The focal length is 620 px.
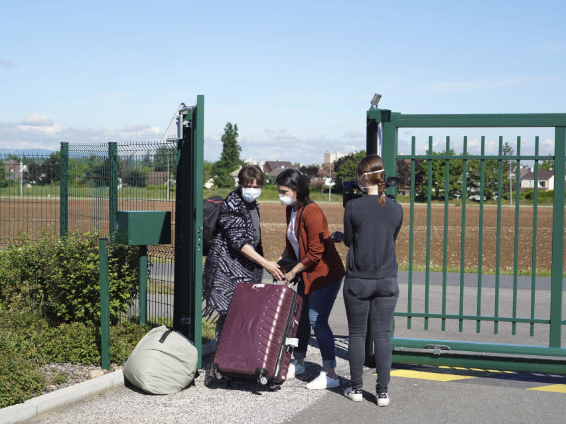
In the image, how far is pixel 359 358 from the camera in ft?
15.4

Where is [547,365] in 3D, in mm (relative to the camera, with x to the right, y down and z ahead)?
(2291, 1329, 5367)

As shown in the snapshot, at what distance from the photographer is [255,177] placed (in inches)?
204

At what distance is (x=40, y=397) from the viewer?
14.8 ft

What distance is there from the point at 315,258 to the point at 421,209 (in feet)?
180

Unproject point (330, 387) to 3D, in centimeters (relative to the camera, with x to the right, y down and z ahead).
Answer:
(39, 144, 512)

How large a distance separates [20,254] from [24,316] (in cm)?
71

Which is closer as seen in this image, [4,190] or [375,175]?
[375,175]

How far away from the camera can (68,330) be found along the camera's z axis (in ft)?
19.3

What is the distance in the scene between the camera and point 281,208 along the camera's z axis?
175 ft

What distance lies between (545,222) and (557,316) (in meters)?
34.1

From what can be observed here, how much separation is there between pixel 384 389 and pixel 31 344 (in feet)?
10.0

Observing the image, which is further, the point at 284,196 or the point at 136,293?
the point at 136,293

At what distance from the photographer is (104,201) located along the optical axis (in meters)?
6.96

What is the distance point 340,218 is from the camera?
38.2m

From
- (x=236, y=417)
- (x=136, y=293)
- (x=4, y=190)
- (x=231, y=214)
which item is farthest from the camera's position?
(x=4, y=190)

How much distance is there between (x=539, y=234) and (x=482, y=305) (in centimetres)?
1980

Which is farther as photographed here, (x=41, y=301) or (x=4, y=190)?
(x=4, y=190)

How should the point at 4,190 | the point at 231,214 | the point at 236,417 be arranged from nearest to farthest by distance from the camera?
the point at 236,417 < the point at 231,214 < the point at 4,190

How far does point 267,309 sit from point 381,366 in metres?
0.98

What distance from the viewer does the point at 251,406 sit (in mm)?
4656

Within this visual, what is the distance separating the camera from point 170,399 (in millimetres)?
4792

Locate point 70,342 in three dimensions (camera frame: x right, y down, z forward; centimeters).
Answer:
(-191, 118, 565)
